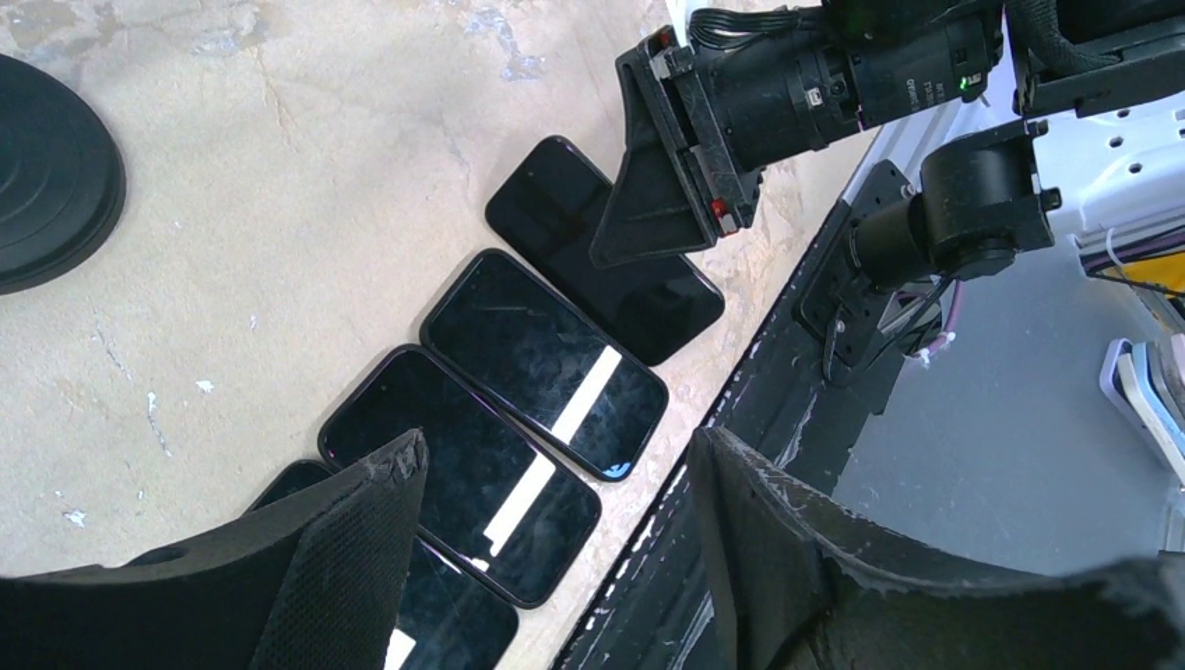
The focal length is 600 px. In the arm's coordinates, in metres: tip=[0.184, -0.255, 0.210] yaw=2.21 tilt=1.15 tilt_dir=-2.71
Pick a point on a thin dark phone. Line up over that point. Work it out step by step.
Thin dark phone: pixel (459, 621)
Going straight down, the gripper lands at: (430, 476)
Offset right in the picture ≈ 0.019 m
Offset up in the picture ≈ -0.072 m
Picture right, in the arm's axes = (cos(yaw), sin(yaw)) = (cos(2.21), sin(2.21)) = (-0.597, 0.803)
Picture up, in the arm's axes = (-sin(yaw), cos(yaw)) = (-0.803, -0.597)
Move = offset right × picture right + offset up × picture up = 0.019 × (-0.597, 0.803) + (-0.072) × (-0.803, -0.597) = (0.046, 0.058) m
Goal = tip + move = (0.184, -0.255) + (0.046, 0.058) = (0.230, -0.197) m
Length of the move = √(0.046² + 0.058²) = 0.074 m
Lined up before the move (within 0.02 m)? 0.074 ≥ 0.02, so no
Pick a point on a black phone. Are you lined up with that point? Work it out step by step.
Black phone: pixel (651, 300)
Going straight down, the gripper lands at: (430, 476)
Offset right in the picture ≈ 0.133 m
Offset up in the picture ≈ 0.117 m
Picture right, in the arm's axes = (cos(yaw), sin(yaw)) = (cos(2.21), sin(2.21)) = (-0.597, 0.803)
Picture up, in the arm's axes = (-sin(yaw), cos(yaw)) = (-0.803, -0.597)
Move = offset right × picture right + offset up × picture up = 0.133 × (-0.597, 0.803) + 0.117 × (-0.803, -0.597) = (-0.173, 0.037) m
Goal = tip + move = (0.184, -0.255) + (-0.173, 0.037) = (0.011, -0.218) m
Length of the move = √((-0.173)² + 0.037²) = 0.177 m
Lined up (within 0.02 m)? 0.177 ≥ 0.02, so no
